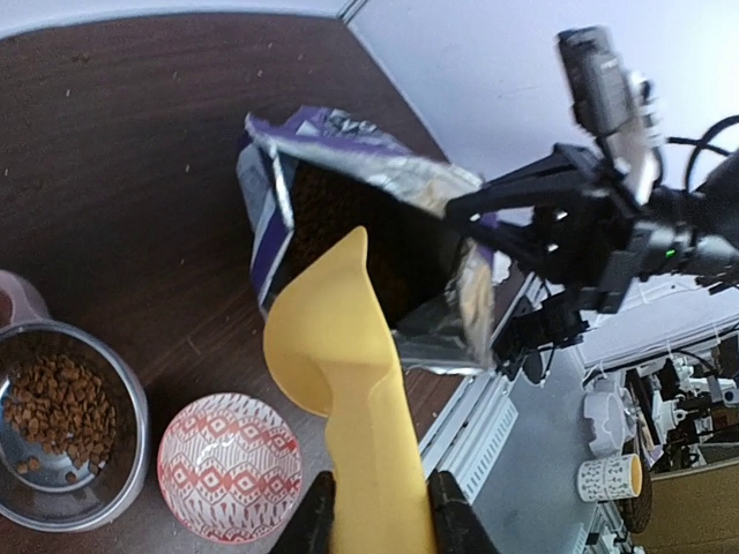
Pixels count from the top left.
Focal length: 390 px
Query: Guess how far the spot at pixel (98,242) is from the lens. Round it.
Result: 0.29 metres
Query: Nearer to camera: the spot at pixel (410,165), or the spot at pixel (597,81)?
Result: the spot at pixel (597,81)
Query: Estimate how far from the lens the spot at pixel (269,57) is. Round it.
Result: 0.52 metres
Query: Okay, the spot at pixel (193,74) versus the spot at pixel (559,157): which one's closer to the camera?
Result: the spot at pixel (559,157)
Query: How much distance separates the camera from the spot at pixel (109,494)? Round it.
Result: 0.20 metres
